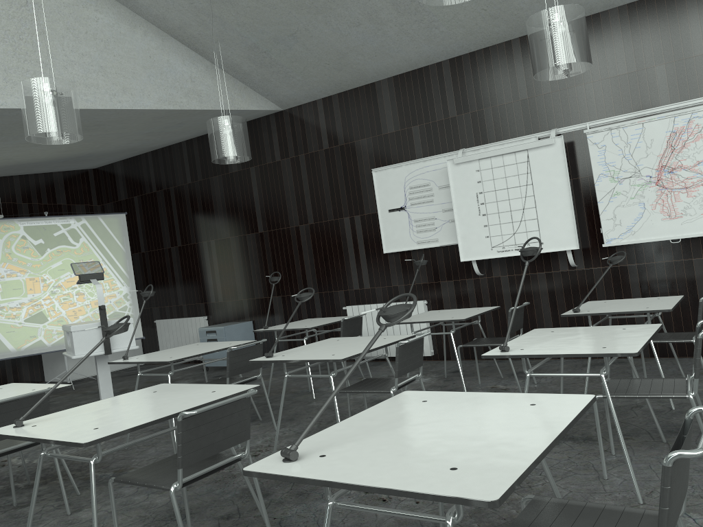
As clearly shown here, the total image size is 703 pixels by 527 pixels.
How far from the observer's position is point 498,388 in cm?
511

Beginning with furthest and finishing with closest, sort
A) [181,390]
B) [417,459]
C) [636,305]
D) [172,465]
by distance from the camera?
[636,305] → [181,390] → [172,465] → [417,459]

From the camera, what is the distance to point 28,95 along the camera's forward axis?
3986 millimetres

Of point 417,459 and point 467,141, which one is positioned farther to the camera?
point 467,141

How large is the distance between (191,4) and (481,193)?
3.40m

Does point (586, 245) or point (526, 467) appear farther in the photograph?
point (586, 245)

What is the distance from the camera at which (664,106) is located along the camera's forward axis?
5439 millimetres

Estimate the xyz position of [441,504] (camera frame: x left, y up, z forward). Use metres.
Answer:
(-0.33, -0.88, 2.22)

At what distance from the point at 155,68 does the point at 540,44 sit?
3.98m

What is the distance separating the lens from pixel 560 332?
3.41 meters

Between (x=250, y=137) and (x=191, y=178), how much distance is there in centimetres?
124

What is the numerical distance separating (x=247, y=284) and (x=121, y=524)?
5347 millimetres

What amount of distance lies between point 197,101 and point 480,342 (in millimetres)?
3944

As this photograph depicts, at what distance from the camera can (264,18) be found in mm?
6063

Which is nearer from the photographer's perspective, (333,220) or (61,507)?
(61,507)

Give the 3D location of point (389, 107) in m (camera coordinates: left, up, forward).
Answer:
(-0.44, 1.79, 6.98)

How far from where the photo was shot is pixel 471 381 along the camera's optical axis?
5.54m

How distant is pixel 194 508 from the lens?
125 inches

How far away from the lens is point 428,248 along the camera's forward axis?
678 cm

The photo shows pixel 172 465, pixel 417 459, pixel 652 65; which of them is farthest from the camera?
pixel 652 65

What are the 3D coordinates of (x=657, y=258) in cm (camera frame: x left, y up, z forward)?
(-278, 5, 554)

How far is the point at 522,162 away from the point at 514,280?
120cm

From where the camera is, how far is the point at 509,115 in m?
6.22
